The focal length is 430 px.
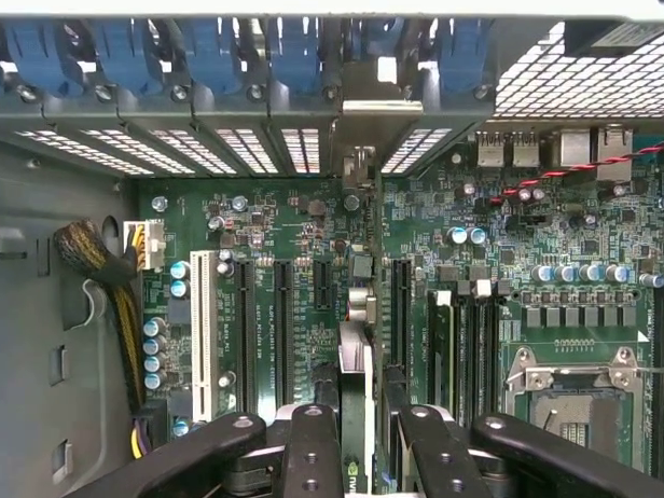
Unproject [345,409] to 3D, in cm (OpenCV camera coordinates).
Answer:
(0.4, 5.1, 13.3)

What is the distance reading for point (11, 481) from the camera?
13.9 cm

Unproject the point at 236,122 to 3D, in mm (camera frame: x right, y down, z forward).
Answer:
(-28, -37, 123)

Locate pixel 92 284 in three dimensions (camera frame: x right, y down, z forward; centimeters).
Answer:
(-10.1, 1.5, 17.7)

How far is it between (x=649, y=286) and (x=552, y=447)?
184mm

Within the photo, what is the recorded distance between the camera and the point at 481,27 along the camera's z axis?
0.314 feet

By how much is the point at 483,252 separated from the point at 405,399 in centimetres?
12.6

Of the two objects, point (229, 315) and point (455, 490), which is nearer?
point (455, 490)

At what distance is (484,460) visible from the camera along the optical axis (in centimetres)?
9.4

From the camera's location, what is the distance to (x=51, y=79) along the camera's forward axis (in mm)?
105

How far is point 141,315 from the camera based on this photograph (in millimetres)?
221

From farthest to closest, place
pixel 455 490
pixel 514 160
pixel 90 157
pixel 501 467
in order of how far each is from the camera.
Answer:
pixel 514 160
pixel 90 157
pixel 501 467
pixel 455 490

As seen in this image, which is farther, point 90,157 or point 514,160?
point 514,160

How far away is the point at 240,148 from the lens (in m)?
0.154

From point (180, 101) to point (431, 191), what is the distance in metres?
0.145

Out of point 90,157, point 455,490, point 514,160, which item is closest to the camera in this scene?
point 455,490

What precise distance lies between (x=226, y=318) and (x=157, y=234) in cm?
5.5

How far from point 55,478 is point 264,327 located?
0.346ft

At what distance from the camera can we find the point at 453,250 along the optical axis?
22.5cm

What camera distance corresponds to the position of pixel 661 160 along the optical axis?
0.740ft

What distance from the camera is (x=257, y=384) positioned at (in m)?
0.222

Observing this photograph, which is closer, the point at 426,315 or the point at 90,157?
the point at 90,157

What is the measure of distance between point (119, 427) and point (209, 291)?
0.081m
